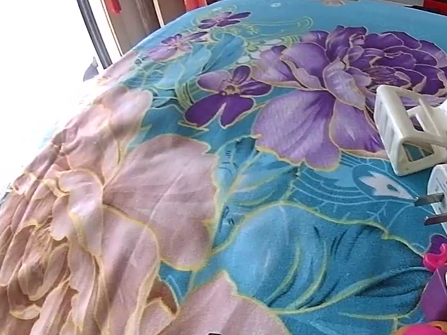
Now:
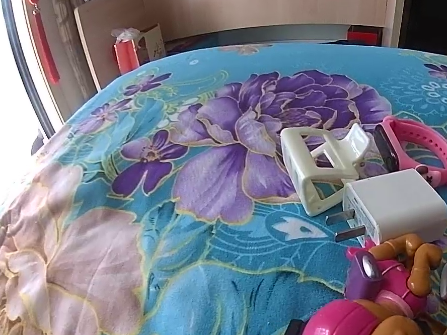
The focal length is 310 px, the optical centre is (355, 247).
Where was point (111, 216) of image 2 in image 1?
[182, 143]
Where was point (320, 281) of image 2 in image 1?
[403, 242]
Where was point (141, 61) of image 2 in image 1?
[209, 0]
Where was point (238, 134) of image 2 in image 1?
[326, 82]
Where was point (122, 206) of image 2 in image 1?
[194, 136]
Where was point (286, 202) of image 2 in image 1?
[373, 158]
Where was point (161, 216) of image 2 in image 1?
[239, 151]
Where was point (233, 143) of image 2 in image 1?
[321, 89]
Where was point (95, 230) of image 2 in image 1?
[163, 156]
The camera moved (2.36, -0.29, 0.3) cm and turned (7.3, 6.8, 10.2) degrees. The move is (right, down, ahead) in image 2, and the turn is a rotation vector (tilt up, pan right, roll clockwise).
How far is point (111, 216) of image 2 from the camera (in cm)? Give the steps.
In image 1: (182, 143)
Lens distortion: too large to triangulate
Estimated depth: about 16.4 cm
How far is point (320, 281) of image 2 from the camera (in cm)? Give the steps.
In image 1: (403, 242)
Lens distortion: small
With the camera's turn undone = (403, 242) rotated by (-7.3, -6.8, -10.2) degrees = (368, 276)
Disparity in x = 368 - 320 = 48 px
Pixels from centre = 368 - 355 = 13 px
Depth = (focal length * move right - pixels from centre * move ahead) / disparity = (310 * 2.36 - 13 * 0.3) / 48 = (731.6 - 3.9) / 48 = 727.7 / 48 = 15.2 cm
